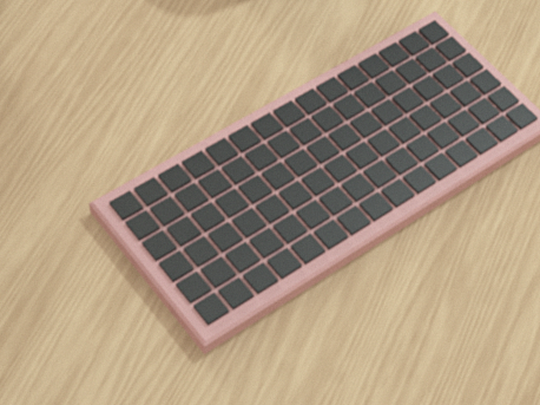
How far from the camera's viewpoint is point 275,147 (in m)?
0.89

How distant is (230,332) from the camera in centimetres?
81.7

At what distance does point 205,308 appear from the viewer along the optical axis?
817 millimetres

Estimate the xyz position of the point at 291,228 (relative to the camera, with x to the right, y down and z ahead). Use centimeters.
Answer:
(1.4, 1.7, 85.3)

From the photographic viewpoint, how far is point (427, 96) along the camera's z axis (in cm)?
92.1

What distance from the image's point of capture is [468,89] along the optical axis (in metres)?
0.93

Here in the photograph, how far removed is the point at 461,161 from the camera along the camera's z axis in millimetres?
890

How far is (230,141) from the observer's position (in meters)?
0.90

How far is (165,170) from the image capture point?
87.5 centimetres

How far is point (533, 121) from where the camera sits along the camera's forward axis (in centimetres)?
91.4
